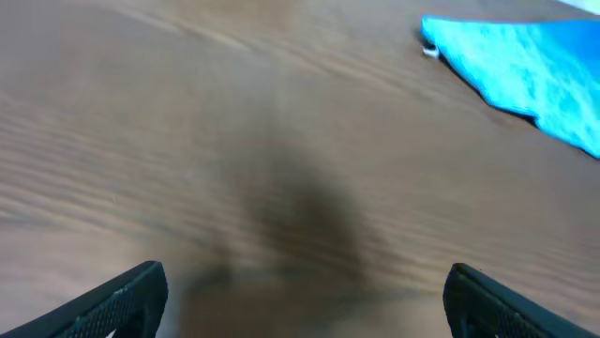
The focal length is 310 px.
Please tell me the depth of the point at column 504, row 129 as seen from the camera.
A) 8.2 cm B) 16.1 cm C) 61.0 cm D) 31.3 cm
D)
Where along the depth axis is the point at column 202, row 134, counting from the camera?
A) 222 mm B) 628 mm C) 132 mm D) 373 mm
A)
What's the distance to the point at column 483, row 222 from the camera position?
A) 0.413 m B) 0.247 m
B)
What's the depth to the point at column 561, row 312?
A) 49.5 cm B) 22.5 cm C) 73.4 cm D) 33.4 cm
B)
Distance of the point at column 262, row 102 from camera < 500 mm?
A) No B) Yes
B)
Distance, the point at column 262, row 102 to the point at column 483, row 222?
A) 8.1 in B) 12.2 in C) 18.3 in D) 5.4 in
A)
